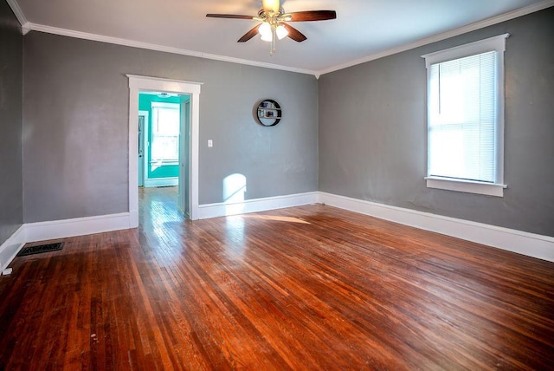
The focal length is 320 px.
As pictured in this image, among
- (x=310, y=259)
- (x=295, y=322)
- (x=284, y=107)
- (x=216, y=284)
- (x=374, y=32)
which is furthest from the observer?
(x=284, y=107)

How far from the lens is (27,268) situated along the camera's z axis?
10.5 ft

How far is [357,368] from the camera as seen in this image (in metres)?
1.77

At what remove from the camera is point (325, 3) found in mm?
3377

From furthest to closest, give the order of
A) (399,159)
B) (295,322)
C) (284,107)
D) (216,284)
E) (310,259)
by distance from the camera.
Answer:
(284,107) > (399,159) > (310,259) > (216,284) > (295,322)

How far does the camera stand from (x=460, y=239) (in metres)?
4.21

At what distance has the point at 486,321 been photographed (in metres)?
2.26

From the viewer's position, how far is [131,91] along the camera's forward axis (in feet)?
15.2

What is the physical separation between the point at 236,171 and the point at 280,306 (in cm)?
355

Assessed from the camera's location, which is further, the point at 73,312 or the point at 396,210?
the point at 396,210

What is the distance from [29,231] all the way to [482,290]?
5113 millimetres

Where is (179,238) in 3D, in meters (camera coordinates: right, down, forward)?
(-1.32, 0.72, 4.29)

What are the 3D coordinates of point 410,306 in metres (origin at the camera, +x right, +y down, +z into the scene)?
(1.05, 0.95, 2.48)

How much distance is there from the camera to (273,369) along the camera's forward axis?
1766 millimetres

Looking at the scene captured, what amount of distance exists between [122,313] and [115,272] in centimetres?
90

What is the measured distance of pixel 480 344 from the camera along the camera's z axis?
6.54 ft

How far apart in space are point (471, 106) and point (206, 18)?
11.4 feet

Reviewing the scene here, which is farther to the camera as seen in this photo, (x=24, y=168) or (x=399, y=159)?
(x=399, y=159)

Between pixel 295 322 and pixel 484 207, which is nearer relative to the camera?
pixel 295 322

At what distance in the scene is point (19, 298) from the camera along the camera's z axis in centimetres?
256

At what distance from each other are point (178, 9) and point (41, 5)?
4.80 ft

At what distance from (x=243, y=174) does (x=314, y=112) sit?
212 cm

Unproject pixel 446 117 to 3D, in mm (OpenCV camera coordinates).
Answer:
(2331, -936, 4363)
